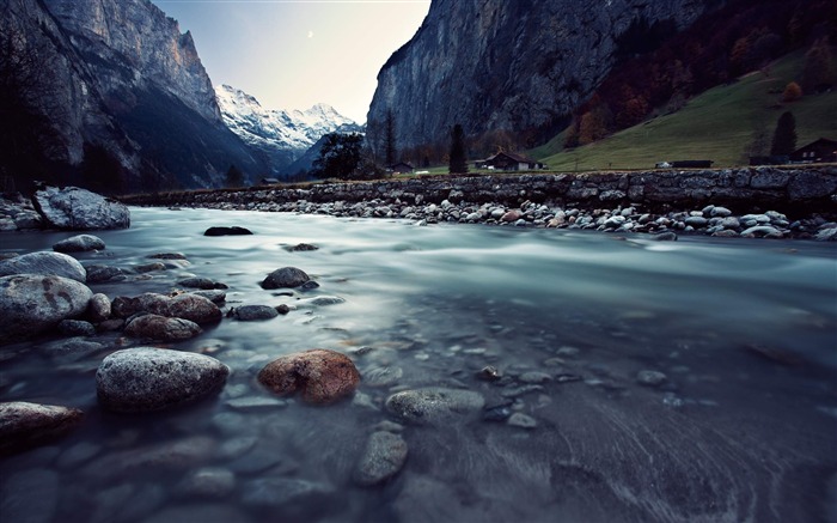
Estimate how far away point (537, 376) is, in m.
2.818
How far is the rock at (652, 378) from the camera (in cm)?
280.9
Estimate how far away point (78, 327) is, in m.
3.395
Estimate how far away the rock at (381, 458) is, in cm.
195.7
